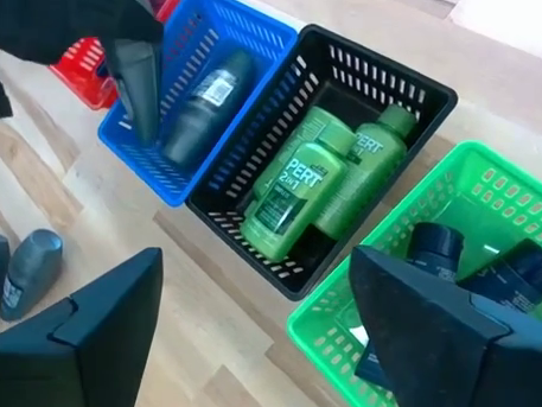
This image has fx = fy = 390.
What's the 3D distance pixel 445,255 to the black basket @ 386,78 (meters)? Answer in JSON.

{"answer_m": 0.116}

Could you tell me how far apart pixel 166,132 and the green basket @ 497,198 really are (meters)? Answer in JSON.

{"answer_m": 0.265}

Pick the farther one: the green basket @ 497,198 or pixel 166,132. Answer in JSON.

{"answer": "pixel 166,132"}

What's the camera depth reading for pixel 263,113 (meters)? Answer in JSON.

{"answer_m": 0.284}

